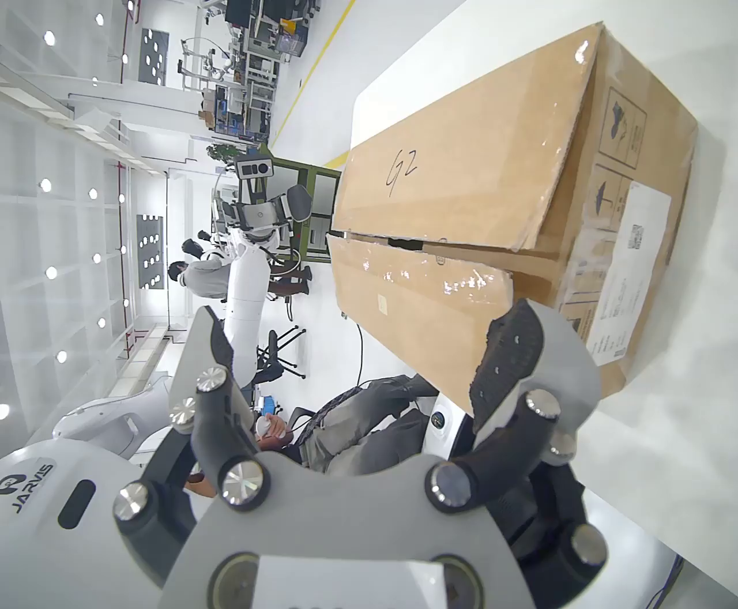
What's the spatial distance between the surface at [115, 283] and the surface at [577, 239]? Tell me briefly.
Straight line: 7.34 metres.
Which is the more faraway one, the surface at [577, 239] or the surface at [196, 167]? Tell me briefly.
The surface at [196, 167] is deeper.
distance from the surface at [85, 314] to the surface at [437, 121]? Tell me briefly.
6.52 metres or so.
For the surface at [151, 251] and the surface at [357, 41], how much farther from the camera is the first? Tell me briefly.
It's 3.38 metres deeper.
